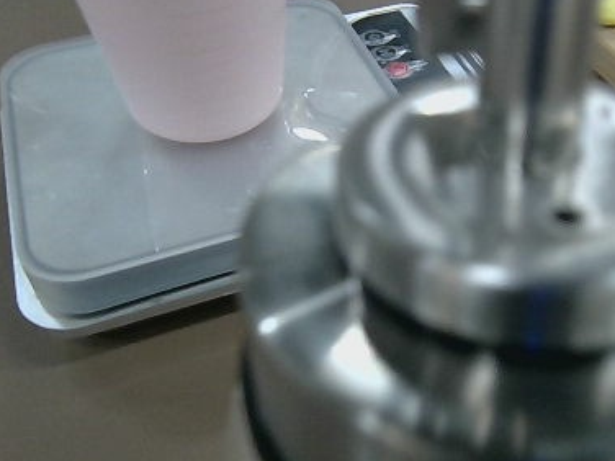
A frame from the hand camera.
Operator: Which one's nearer, pixel (226, 265) or pixel (566, 260)?
Robot: pixel (566, 260)
Operator: Which one's nearer, pixel (381, 265) or pixel (56, 357)?
Robot: pixel (381, 265)
Operator: Which one's nearer, pixel (391, 229) or pixel (146, 255)?
Robot: pixel (391, 229)
Operator: Depth reading at pixel (97, 277) in mm? Digits only.
Robot: 244
Operator: Tell me the distance between pixel (381, 265) and pixel (56, 357). Measure in mm. Digits only.
Robot: 159
